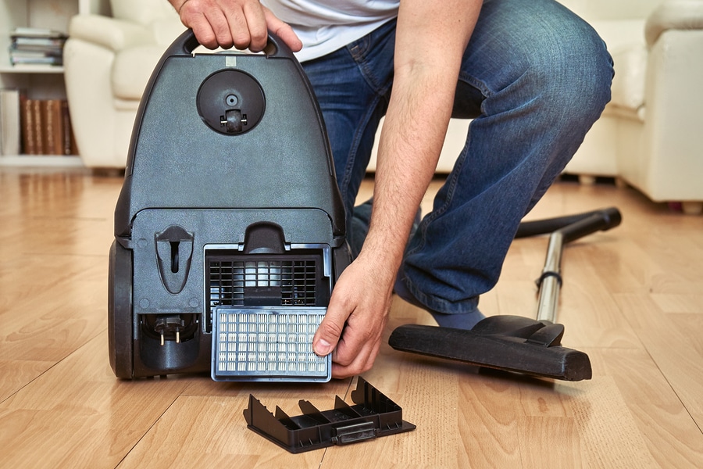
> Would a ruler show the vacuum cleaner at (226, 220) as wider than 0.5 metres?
no
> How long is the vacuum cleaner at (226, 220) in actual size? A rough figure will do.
0.4 metres
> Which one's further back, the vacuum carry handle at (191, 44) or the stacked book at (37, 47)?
the stacked book
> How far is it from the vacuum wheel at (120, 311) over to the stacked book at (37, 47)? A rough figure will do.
3.3 metres
